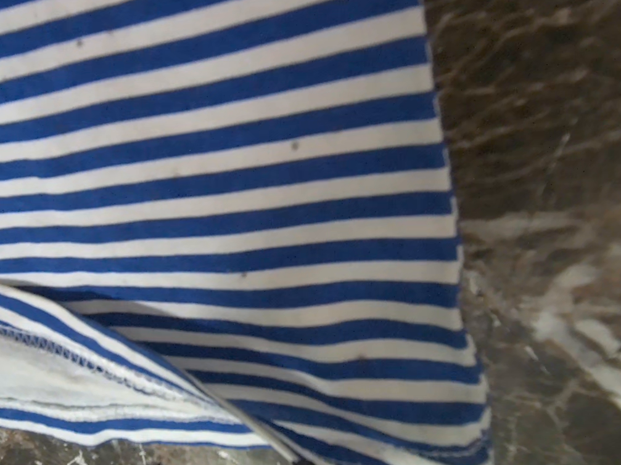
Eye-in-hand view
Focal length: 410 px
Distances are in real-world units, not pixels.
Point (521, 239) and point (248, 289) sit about 6 cm from each other.
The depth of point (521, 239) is 10 cm.
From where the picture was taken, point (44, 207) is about 10 cm away.
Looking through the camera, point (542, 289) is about 10 cm away.
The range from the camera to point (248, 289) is 11 cm.
